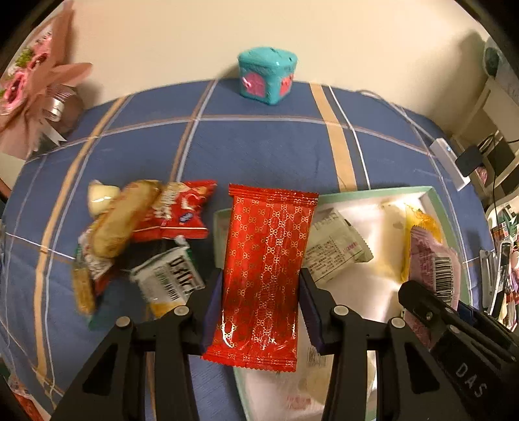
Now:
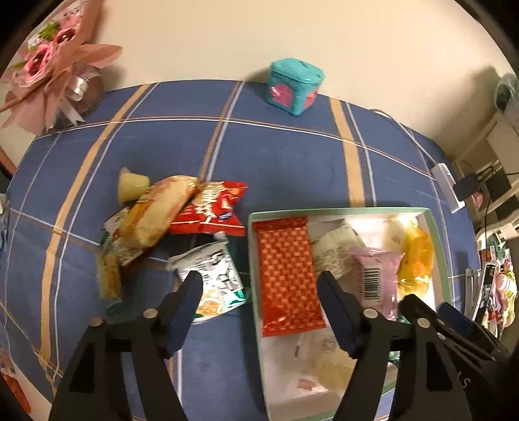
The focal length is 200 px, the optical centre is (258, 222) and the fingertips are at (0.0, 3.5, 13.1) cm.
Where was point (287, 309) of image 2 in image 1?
[264, 317]
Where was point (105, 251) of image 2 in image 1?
[78, 266]
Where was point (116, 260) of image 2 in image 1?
[88, 274]
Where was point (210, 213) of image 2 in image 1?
[170, 217]
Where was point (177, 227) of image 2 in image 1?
[140, 235]
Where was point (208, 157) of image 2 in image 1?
[178, 159]
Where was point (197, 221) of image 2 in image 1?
[157, 226]
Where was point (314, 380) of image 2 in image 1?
[307, 397]
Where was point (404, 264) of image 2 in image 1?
[408, 252]
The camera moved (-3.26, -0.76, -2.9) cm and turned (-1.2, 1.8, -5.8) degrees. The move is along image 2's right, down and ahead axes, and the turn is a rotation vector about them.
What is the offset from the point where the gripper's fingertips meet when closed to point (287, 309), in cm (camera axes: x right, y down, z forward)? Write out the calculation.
Same point in image 1: (264, 317)
Lens distortion: too large to triangulate
Estimated depth ≈ 17.3 cm
Right of the camera ≈ 2.7 cm
Down from the camera ≈ 8.1 cm
Offset = (right, down, depth) - fingertips = (2.7, 8.1, 17.3) - (0.0, 3.5, 13.1) = (2.7, 4.6, 4.2) cm
If I closed now, would that point be between the fingertips? no
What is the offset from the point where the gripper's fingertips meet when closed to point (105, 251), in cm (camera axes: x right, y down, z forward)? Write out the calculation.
Same point in image 1: (78, 266)
Lens distortion: too large to triangulate
Estimated depth ≈ 16.0 cm
Right of the camera ≈ -15.7 cm
Down from the camera ≈ 3.0 cm
Offset = (right, down, depth) - fingertips = (-15.7, 3.0, 16.0) - (0.0, 3.5, 13.1) = (-15.7, -0.5, 2.9) cm
If I closed now, would that point be between the fingertips? no
